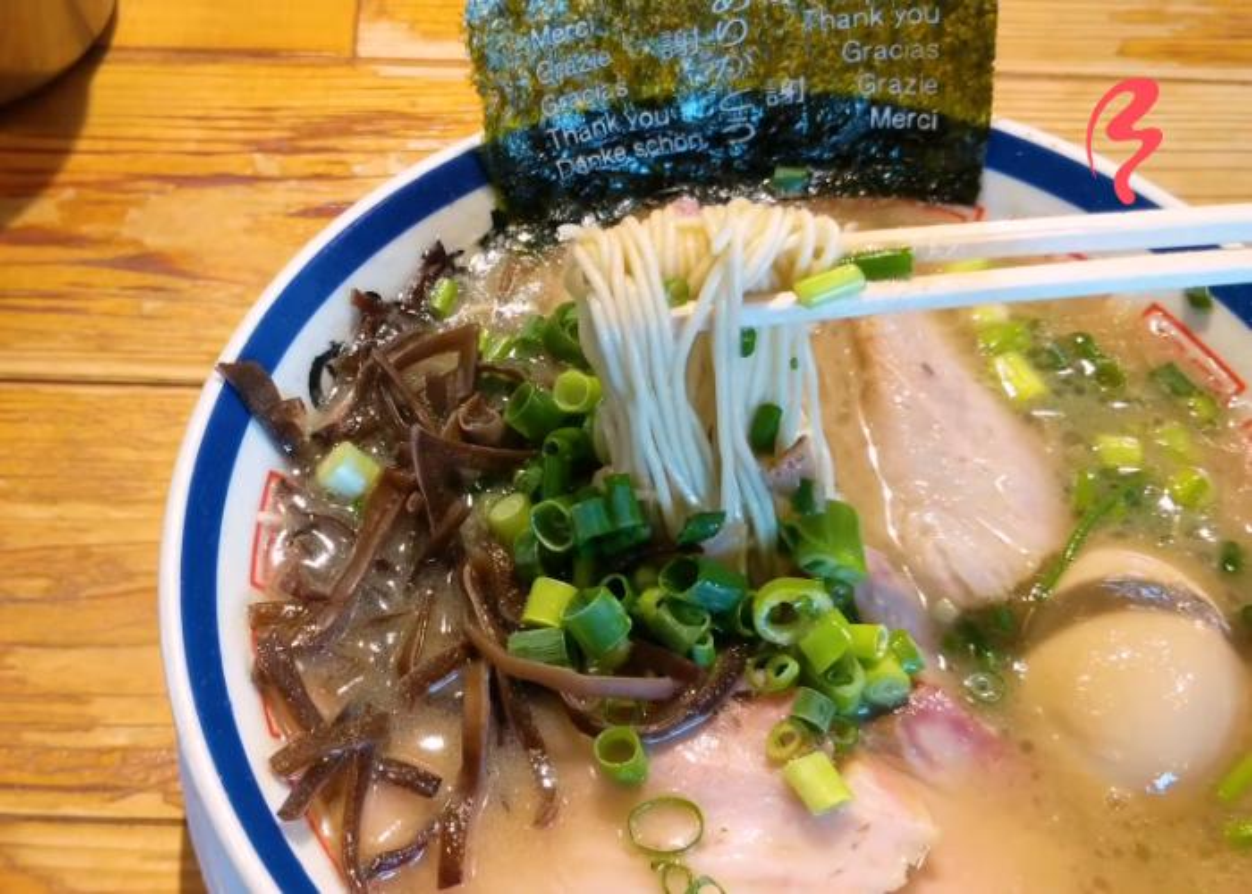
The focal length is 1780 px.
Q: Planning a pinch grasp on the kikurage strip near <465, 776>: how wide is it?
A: Approx. 0.4 centimetres
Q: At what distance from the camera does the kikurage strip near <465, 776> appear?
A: Approx. 31.4 centimetres
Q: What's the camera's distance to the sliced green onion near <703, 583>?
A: Approx. 31.7 centimetres
